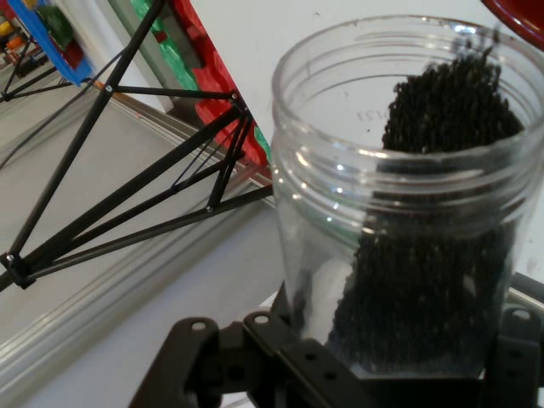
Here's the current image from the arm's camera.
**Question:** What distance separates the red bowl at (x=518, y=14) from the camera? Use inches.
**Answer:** 7.5 inches

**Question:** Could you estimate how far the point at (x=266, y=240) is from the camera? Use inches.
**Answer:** 38.2 inches

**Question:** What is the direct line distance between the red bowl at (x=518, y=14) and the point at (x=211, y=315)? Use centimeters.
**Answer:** 75.6 centimeters

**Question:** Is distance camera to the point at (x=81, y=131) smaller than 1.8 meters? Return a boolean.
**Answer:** true

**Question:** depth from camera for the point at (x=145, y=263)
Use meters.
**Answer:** 1.003 meters

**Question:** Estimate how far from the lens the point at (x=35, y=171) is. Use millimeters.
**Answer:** 2183 millimeters

